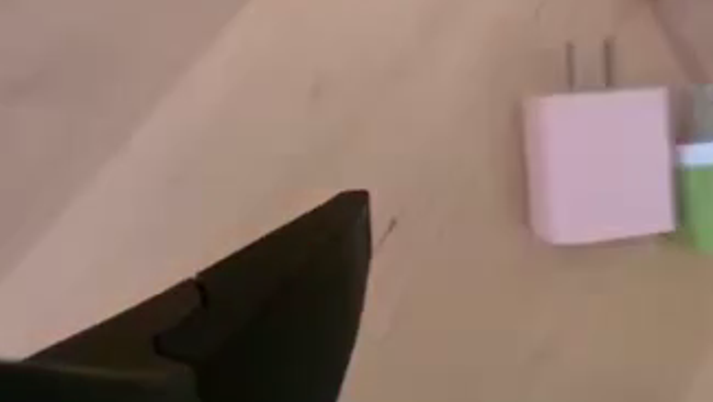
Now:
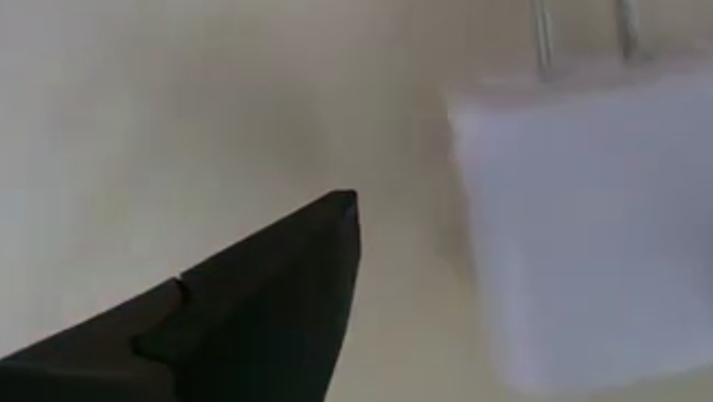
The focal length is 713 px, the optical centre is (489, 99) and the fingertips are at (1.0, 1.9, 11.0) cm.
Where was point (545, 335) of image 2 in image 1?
[568, 213]
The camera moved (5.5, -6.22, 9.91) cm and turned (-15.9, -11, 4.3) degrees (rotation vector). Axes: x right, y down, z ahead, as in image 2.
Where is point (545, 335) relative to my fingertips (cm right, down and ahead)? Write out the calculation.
In image 1: (568, 213)
Lens distortion: small
With the camera's turn undone = (568, 213) rotated by (15.9, 11, -4.3) degrees = (713, 2)
Shift in y = 2 − 335 = -333 px
Pixels from centre = 2 − 99 = -97 px
Depth = (focal length × move down − pixels from centre × move ahead) ÷ shift = (713 × (-6.22) − (-97) × 9.91) ÷ (-333) = (-4434.86 − (-961.27)) ÷ (-333) = -3473.59 ÷ (-333) = 10.4 cm
Right of the camera = (x − centre x) × depth ÷ focal length = (545 − 489) × 10.4 ÷ 713 = 0.8 cm
Down from the camera = (y − centre y) × depth ÷ focal length = (335 − 99) × 10.4 ÷ 713 = 3.4 cm
Offset = (right, down, depth) − fingertips = (0.8, 3.4, 10.4) − (1.0, 1.9, 11.0) = (-0.2, 1.5, -0.6) cm
Between the fingers? maybe
